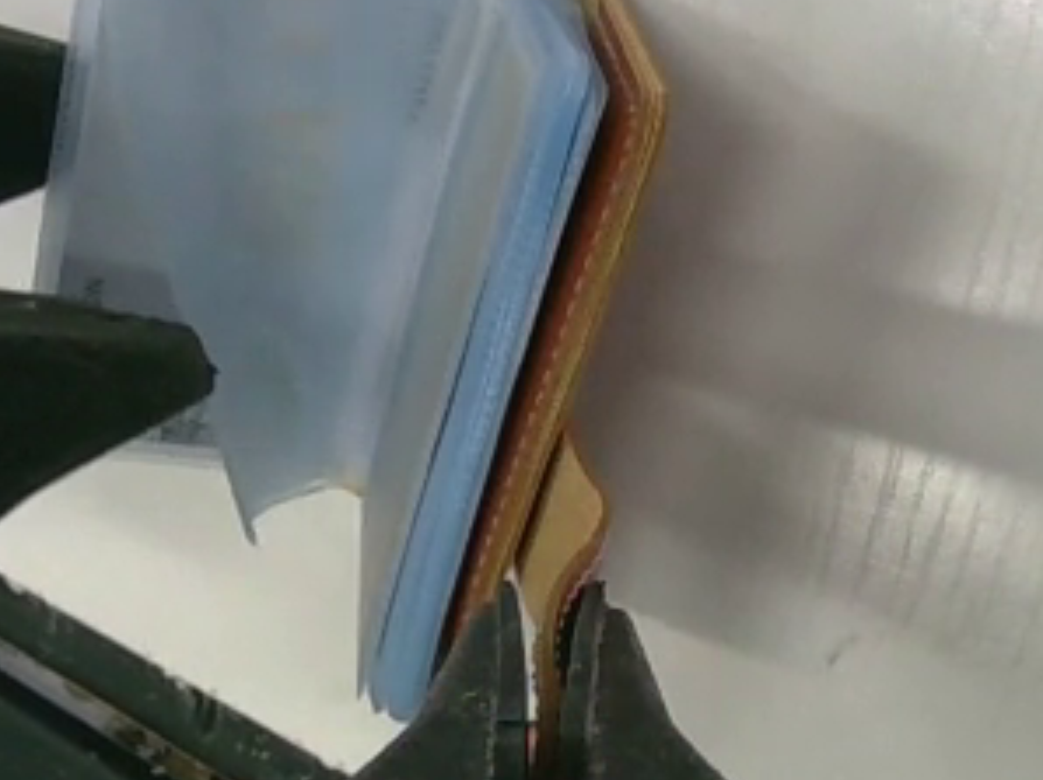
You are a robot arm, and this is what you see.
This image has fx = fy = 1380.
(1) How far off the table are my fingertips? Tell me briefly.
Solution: To bring its tips level with the table, the hand must descend 6.7 cm.
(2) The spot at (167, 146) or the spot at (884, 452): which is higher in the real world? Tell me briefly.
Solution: The one that's higher is the spot at (167, 146).
